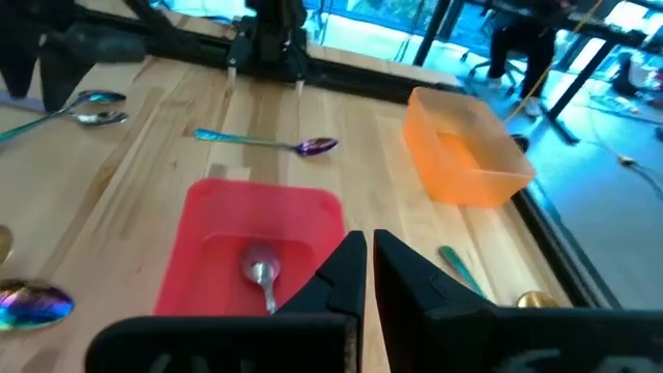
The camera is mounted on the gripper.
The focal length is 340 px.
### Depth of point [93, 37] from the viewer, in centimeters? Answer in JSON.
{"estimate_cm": 27}

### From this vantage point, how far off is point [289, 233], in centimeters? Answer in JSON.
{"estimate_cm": 33}

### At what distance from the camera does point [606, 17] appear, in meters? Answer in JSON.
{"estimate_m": 2.20}

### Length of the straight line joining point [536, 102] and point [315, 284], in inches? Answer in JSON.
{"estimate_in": 137}

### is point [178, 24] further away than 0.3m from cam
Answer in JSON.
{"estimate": true}

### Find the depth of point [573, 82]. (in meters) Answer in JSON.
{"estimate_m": 2.83}

